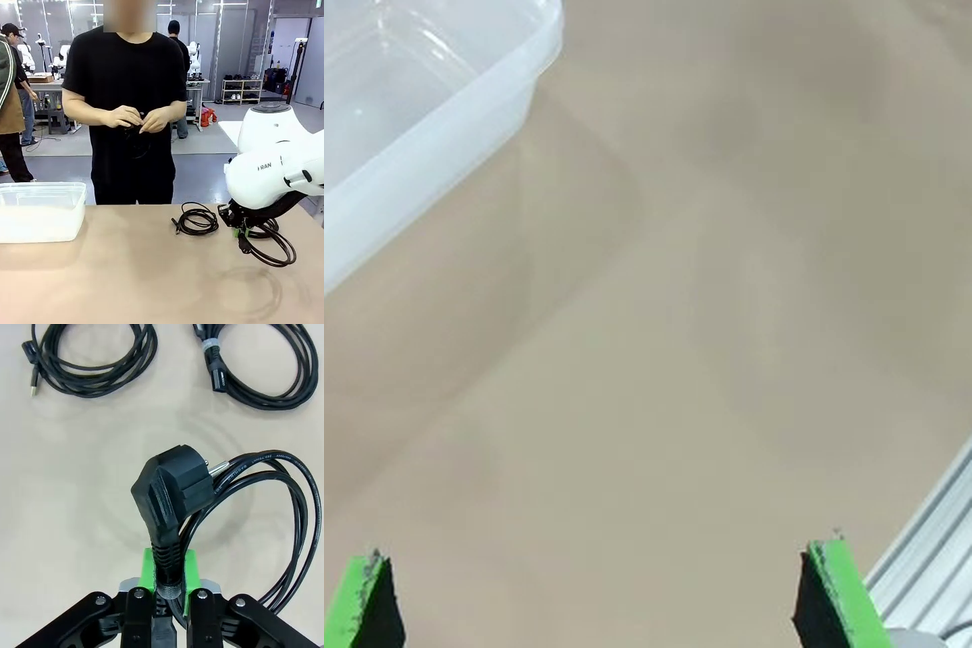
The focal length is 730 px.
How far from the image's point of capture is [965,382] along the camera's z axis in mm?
495

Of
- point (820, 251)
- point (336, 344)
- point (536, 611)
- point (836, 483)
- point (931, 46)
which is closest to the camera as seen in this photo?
point (536, 611)

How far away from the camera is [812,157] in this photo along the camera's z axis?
533mm

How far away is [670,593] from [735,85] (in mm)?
374

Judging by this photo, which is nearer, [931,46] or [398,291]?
[398,291]

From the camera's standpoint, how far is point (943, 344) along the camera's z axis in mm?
502

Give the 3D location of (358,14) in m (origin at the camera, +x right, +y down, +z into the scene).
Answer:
(-0.217, -0.239, 0.489)

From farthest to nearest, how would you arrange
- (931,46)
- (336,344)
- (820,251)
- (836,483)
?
(931,46) → (820,251) → (836,483) → (336,344)

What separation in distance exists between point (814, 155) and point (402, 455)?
36.5 cm

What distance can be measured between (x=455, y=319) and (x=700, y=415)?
0.544 feet

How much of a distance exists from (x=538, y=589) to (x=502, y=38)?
13.85 inches

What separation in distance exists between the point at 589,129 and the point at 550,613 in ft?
1.07

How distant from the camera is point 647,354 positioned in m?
0.46

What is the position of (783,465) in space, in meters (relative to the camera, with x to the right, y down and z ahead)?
(0.087, 0.089, 0.451)

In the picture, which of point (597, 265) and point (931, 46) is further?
point (931, 46)

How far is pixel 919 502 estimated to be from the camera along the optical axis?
45.9cm

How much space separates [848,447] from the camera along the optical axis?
18.20 inches

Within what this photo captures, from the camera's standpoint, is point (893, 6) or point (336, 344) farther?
point (893, 6)

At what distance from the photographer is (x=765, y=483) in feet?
1.46

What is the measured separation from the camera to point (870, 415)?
1.552ft

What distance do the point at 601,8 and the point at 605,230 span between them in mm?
203

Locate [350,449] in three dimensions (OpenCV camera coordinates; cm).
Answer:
(-17.8, 7.4, 40.4)

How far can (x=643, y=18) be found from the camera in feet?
1.81
